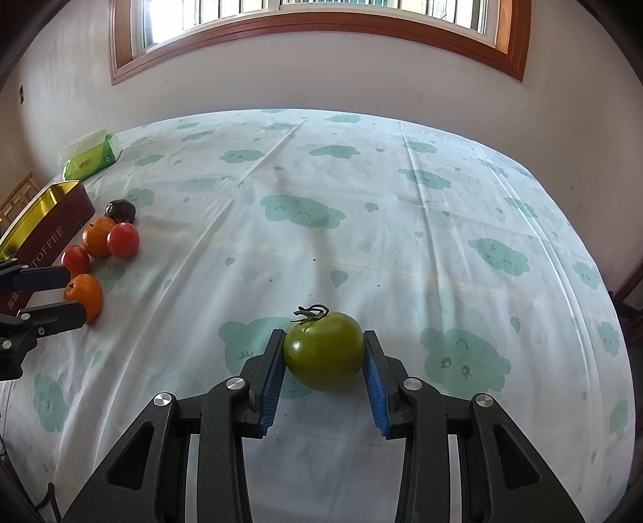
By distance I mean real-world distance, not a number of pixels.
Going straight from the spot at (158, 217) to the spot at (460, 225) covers 11.5 in.
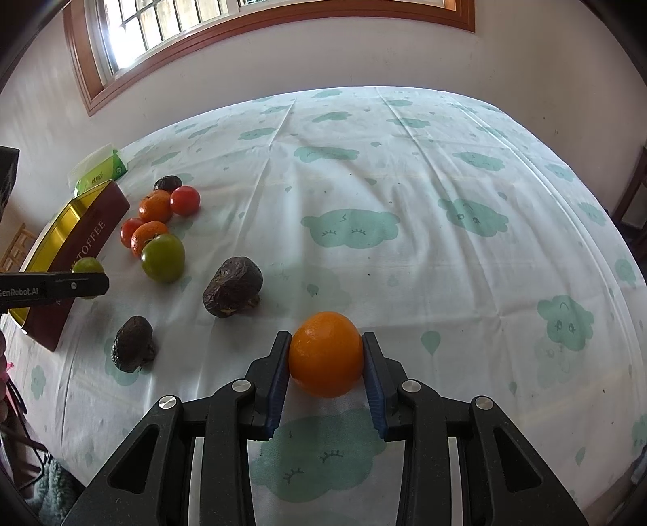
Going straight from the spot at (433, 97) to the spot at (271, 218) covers 19.5 in.
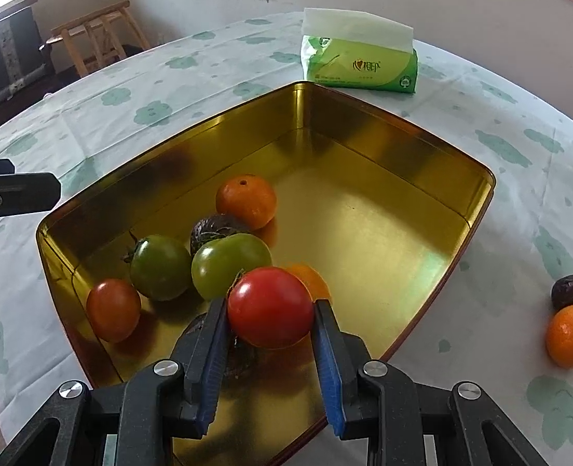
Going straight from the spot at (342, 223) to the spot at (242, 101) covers 7.8 in.
